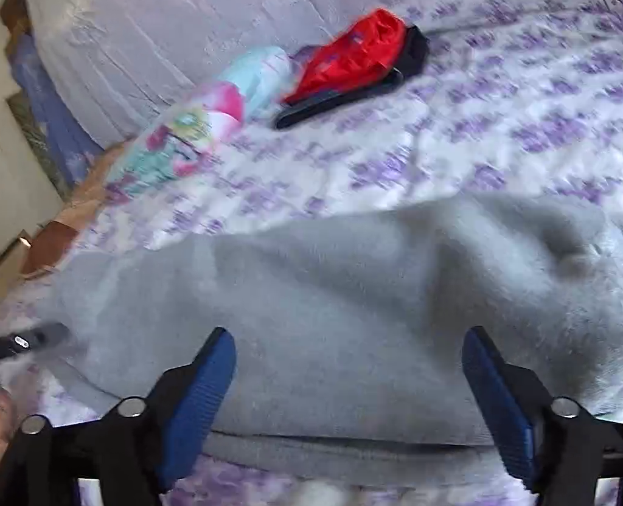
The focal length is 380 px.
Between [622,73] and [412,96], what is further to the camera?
[412,96]

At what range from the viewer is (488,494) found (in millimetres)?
106

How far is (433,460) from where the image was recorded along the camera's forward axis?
0.428 ft

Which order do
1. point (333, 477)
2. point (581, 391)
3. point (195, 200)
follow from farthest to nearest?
point (195, 200)
point (333, 477)
point (581, 391)

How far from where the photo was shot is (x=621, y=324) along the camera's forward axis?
0.087 metres

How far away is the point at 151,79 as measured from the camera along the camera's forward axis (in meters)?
1.043

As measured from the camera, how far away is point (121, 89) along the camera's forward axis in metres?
1.085

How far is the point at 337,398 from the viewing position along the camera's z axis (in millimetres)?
161

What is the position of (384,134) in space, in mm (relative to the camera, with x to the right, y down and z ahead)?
(79, -131, 393)

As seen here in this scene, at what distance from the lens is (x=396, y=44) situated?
50.6 centimetres

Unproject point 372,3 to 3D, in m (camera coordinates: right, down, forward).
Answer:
(0.125, -0.560, 0.697)

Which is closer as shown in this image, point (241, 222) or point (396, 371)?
point (396, 371)

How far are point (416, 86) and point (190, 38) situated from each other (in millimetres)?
776

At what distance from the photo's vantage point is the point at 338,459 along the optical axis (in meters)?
0.153

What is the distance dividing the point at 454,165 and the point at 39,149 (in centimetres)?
210.5

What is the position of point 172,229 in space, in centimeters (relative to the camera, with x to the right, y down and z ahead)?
(-20.4, -3.2, 52.2)

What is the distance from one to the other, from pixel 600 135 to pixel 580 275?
0.179 m

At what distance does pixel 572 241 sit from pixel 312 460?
0.490ft

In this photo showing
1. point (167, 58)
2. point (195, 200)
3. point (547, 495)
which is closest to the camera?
point (547, 495)

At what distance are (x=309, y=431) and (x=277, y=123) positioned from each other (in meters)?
0.567

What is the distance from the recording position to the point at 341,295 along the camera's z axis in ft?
0.661

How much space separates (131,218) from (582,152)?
736 mm

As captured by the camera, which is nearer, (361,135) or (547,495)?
(547,495)
